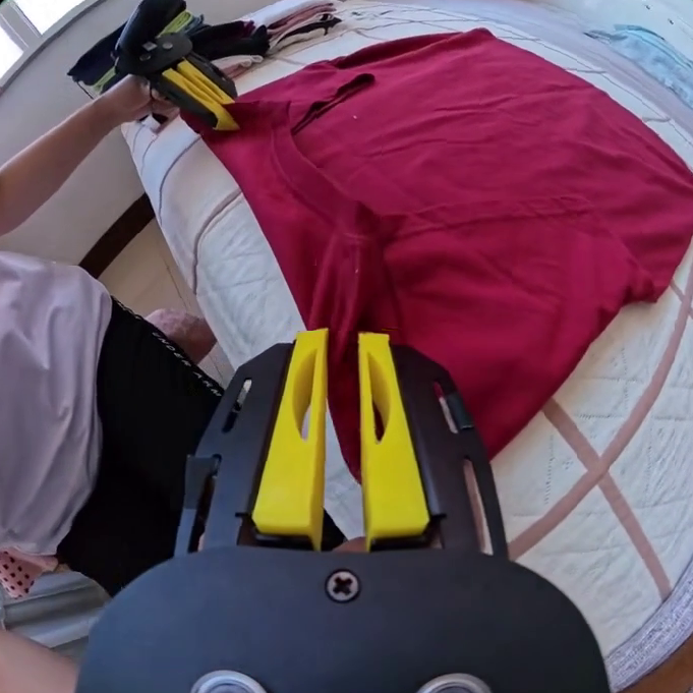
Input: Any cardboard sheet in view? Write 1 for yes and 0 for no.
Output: 0
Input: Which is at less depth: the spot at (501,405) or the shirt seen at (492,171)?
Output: spot at (501,405)
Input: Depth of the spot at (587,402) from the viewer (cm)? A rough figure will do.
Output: 14
